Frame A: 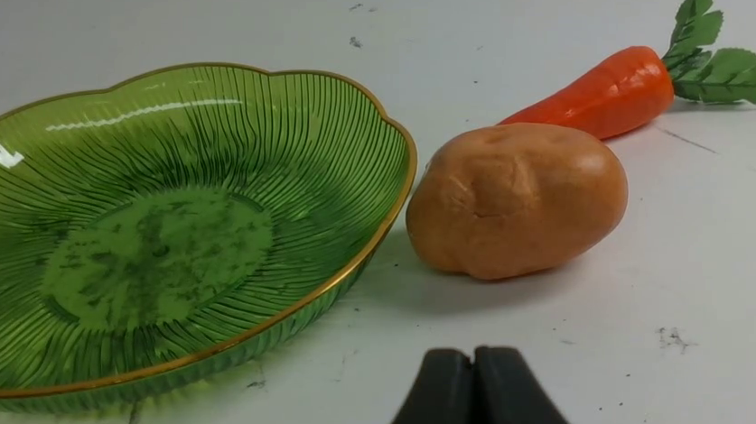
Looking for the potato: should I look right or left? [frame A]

right

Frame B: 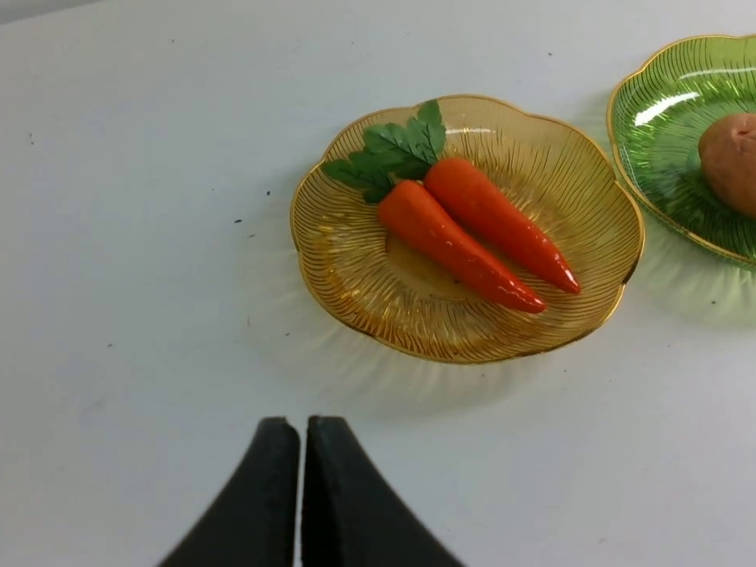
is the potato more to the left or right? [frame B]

right

